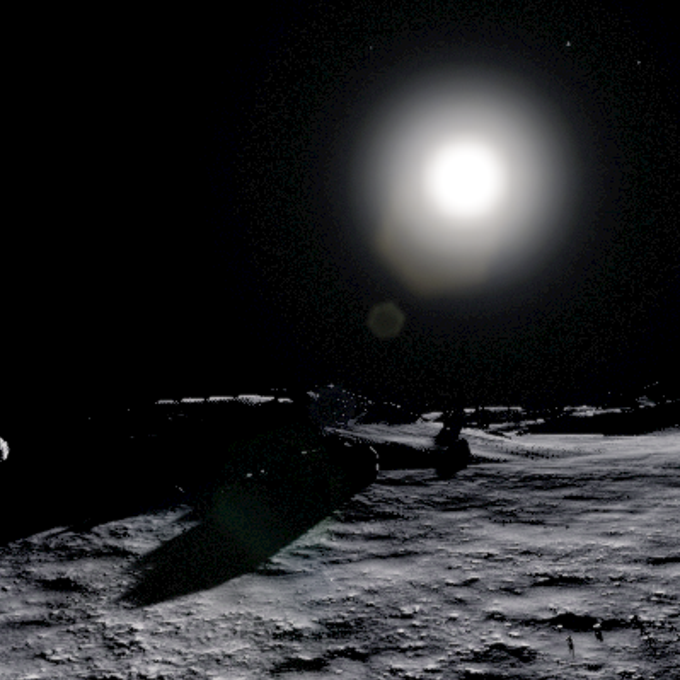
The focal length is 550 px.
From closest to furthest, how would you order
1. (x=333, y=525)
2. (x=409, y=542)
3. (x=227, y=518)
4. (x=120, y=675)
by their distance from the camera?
1. (x=120, y=675)
2. (x=409, y=542)
3. (x=333, y=525)
4. (x=227, y=518)

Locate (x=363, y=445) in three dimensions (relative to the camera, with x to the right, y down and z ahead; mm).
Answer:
(599, 2592, 12710)

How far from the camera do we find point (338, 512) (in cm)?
961

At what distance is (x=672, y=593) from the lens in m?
4.68

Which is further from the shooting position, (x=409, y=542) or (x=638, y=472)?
(x=638, y=472)

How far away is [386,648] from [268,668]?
932mm

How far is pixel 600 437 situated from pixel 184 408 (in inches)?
703

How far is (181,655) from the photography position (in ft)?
14.6

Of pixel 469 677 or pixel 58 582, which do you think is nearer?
pixel 469 677

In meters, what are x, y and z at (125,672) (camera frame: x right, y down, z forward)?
(-1.65, 2.61, 4.20)

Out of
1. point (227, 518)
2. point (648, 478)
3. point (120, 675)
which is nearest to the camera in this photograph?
point (120, 675)

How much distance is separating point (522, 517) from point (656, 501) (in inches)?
90.3

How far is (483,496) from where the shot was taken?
10242 mm

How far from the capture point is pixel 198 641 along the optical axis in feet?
15.4

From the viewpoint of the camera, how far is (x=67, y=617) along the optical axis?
559 cm

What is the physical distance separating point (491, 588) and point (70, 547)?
6.02 m

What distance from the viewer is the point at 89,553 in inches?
303

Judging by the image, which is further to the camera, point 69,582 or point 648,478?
point 648,478

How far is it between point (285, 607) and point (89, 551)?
3.81 metres

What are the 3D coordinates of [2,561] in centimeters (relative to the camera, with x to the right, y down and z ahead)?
(-453, 305, 745)

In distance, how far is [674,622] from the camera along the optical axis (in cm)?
408

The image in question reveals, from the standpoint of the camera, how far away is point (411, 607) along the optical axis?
5066 millimetres

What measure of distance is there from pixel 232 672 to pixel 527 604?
2644mm
